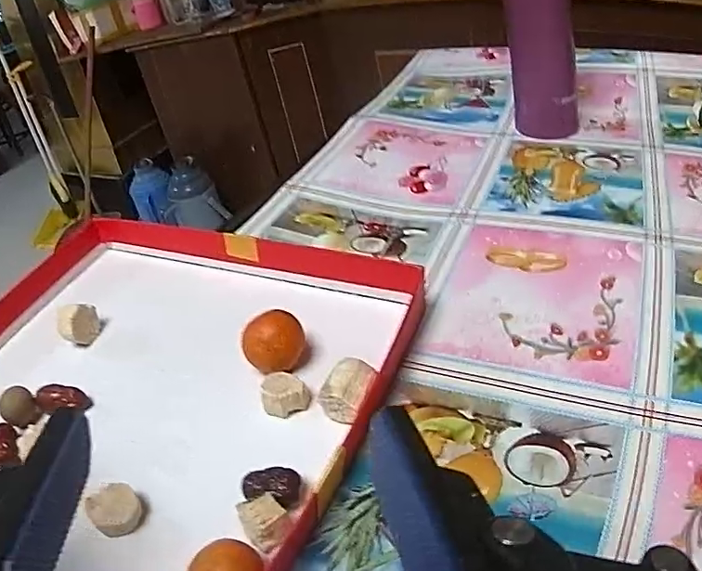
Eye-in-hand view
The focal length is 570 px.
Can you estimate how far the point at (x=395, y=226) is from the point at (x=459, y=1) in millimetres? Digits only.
1074
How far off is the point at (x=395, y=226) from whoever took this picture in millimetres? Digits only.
412
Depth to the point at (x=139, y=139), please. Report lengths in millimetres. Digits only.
2087
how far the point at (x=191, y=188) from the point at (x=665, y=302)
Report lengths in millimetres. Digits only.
1517
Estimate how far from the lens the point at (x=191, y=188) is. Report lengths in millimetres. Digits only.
1635
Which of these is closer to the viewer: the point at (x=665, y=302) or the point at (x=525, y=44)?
point at (x=665, y=302)
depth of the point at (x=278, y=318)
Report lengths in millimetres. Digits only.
288
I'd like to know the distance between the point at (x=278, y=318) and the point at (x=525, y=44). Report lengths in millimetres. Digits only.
332
